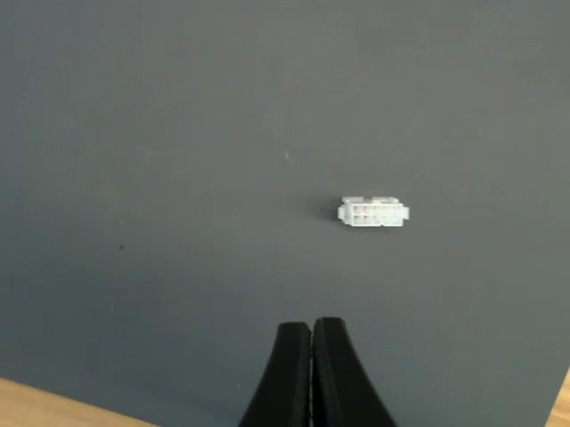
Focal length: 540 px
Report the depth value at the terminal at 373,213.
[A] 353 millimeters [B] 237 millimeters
[B] 237 millimeters
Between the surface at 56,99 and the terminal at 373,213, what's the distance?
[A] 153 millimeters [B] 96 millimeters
[A] 153 millimeters
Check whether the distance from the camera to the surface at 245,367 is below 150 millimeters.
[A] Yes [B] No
[B] No
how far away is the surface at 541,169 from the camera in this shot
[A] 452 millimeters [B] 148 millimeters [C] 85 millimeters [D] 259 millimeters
[D] 259 millimeters
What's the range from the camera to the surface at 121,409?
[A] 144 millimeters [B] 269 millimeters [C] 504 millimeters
[B] 269 millimeters
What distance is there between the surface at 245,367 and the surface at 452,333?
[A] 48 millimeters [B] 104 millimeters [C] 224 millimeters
[B] 104 millimeters
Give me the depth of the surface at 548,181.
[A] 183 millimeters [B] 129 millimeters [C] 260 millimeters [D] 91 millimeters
[C] 260 millimeters
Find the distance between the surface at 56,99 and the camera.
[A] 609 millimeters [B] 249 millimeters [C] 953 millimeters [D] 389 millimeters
[B] 249 millimeters
